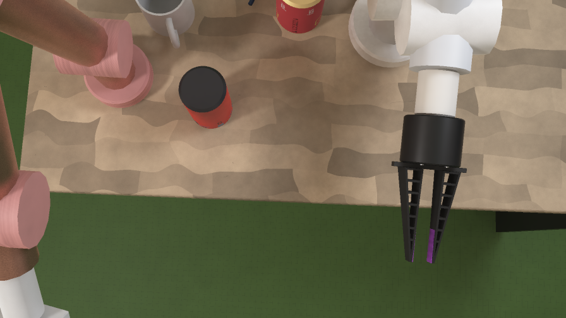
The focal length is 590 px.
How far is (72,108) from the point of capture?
3.015ft

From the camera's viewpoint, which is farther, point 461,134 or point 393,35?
point 393,35

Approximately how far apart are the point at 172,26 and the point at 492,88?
50.8cm

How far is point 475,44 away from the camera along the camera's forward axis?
0.715m

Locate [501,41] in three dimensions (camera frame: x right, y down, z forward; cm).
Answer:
(35.3, -19.0, 94.5)

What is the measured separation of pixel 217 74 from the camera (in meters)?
0.805

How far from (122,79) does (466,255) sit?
1088 millimetres

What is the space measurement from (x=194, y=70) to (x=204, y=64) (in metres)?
0.131

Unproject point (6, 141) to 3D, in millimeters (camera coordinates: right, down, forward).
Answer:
(-247, -16, 521)

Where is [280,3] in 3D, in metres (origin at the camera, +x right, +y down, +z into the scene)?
(-0.004, -0.229, 0.860)

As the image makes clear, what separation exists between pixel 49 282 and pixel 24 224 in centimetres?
108.2

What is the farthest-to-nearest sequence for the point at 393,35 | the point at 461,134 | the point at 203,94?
the point at 393,35 > the point at 203,94 > the point at 461,134

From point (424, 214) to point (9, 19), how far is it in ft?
4.181

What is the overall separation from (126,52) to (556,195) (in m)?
0.679

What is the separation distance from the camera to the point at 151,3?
37.07 inches

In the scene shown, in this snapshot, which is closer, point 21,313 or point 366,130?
point 21,313

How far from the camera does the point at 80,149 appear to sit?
910mm

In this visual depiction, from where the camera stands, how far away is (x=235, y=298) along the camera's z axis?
60.93 inches

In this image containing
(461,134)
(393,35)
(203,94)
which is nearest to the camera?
(461,134)

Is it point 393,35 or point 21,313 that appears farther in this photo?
point 393,35

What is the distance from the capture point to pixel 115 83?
0.859m

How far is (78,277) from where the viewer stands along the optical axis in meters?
1.550

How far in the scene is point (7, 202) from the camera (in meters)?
0.548
